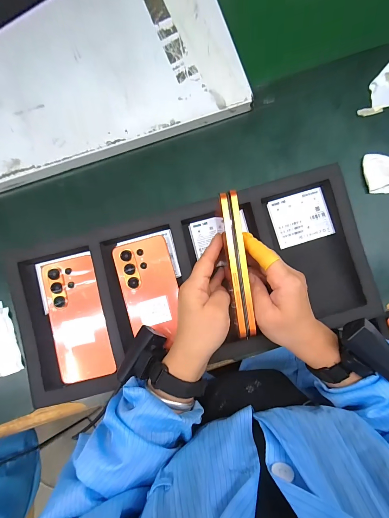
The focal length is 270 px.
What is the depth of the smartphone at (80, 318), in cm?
37.3
